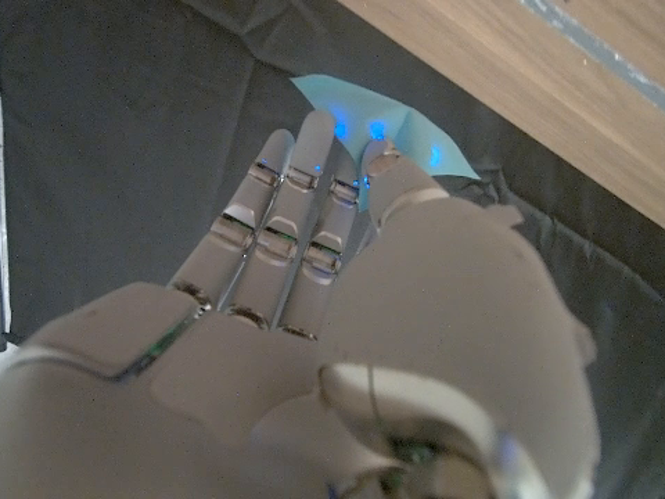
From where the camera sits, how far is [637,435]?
2.142 ft

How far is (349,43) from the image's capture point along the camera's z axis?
0.390 meters

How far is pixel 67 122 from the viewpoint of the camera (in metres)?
0.395

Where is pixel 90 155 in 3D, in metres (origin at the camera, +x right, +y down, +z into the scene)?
(-0.350, -0.125, 0.411)

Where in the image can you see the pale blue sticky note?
(396, 132)

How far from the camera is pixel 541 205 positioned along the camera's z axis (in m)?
0.480

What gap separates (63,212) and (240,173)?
288 millimetres

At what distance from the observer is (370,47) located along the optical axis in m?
0.391

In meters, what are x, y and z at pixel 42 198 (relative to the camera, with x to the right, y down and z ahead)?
(-0.444, -0.072, 0.426)

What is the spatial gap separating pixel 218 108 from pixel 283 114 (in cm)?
8.8

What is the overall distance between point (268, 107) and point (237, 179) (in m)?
0.102

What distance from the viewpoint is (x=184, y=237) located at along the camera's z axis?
466 millimetres

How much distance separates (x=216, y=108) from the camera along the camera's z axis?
1.328ft

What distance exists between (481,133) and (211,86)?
0.362 metres

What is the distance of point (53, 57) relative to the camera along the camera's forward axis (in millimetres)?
371
